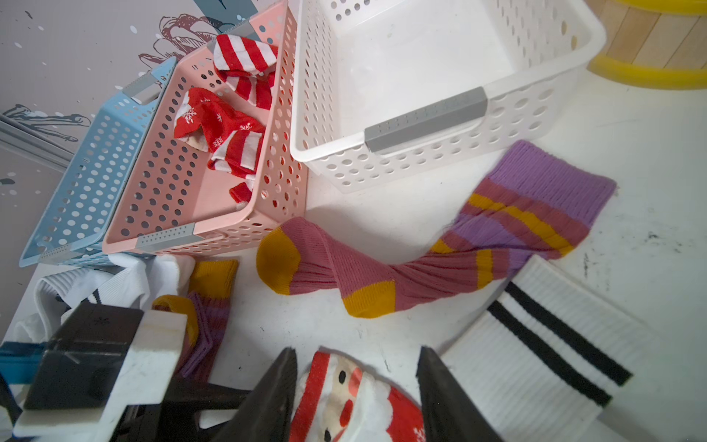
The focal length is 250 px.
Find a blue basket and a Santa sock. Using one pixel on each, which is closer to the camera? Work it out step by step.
Blue basket: pixel (84, 195), depth: about 41.2 cm
Santa sock: pixel (350, 407), depth: about 18.6 cm
Depths: 18.6 < 41.2
Closer: Santa sock
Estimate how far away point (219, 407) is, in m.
0.176
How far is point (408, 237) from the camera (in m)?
0.225
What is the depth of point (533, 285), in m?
0.172
